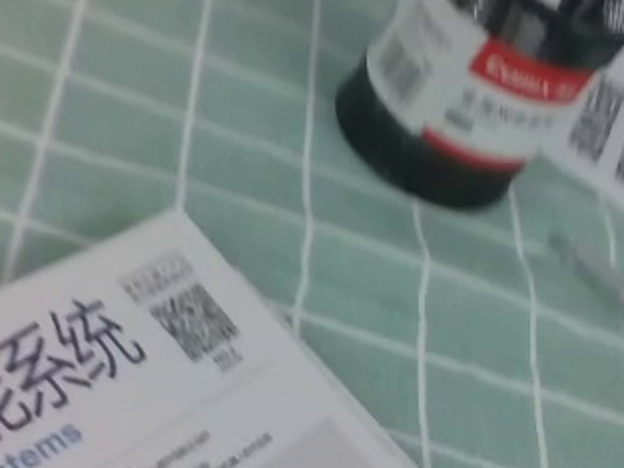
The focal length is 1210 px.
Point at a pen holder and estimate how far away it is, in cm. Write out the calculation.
Location: (451, 102)
Edges: (402, 3), (566, 109)
Span in the image = sqrt((566 - 402)**2 + (109 - 3)**2) = 195 px
Physical span ~ 7.4 cm
Distance = focal length * physical span / span in the image = 1210 * 7.4 / 195 = 45.9 cm
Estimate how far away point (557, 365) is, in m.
0.456
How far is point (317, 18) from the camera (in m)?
0.542
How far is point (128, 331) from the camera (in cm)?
35.4
